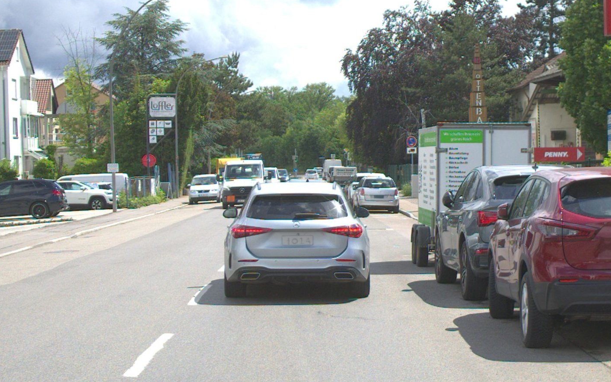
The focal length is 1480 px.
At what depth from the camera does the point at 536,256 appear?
42.3 feet

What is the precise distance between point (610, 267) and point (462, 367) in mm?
1529

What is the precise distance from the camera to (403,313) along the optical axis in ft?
55.5

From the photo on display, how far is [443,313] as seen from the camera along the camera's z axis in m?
16.9

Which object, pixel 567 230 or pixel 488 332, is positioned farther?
pixel 488 332

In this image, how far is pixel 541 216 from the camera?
1393 cm

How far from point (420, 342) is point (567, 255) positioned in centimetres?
210

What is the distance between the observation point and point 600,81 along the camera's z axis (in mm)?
41888

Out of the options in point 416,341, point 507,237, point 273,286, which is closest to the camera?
point 416,341

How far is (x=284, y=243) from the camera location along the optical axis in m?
17.1

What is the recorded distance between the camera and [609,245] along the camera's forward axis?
40.6 ft

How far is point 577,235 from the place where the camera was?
12.4m

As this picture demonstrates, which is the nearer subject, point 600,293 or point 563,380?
point 563,380

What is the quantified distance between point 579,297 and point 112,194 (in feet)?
205

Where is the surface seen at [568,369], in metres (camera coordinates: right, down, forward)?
(2.15, 1.44, 12.04)

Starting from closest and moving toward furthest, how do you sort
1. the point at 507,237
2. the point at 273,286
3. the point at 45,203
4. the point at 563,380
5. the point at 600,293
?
the point at 563,380, the point at 600,293, the point at 507,237, the point at 273,286, the point at 45,203

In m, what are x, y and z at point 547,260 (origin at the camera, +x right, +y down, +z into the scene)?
(2.07, 0.59, 12.68)

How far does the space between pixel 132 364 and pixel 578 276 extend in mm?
3798

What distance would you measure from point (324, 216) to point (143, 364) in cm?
537

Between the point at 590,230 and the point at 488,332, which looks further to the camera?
the point at 488,332

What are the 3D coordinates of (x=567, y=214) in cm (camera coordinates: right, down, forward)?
(224, 20, 1265)

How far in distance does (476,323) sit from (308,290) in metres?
3.01

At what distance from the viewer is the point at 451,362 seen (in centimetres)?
1246
